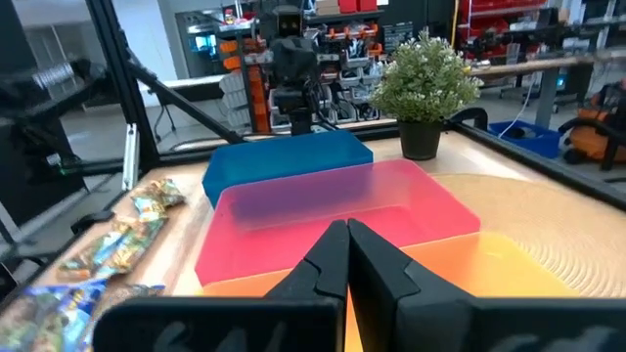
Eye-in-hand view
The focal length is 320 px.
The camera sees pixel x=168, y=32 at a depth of one hundred fifty-nine inches.
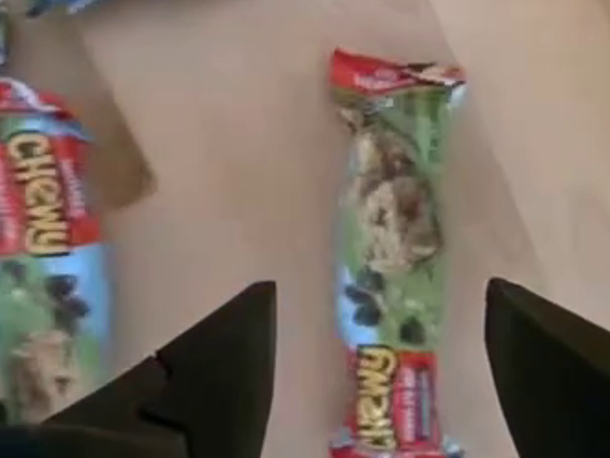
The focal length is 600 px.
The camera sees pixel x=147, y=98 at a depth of seven inches.
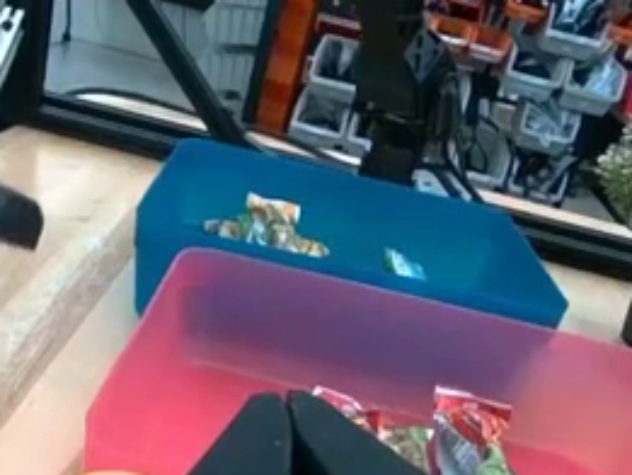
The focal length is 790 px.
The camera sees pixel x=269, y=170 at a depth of twenty-three inches.
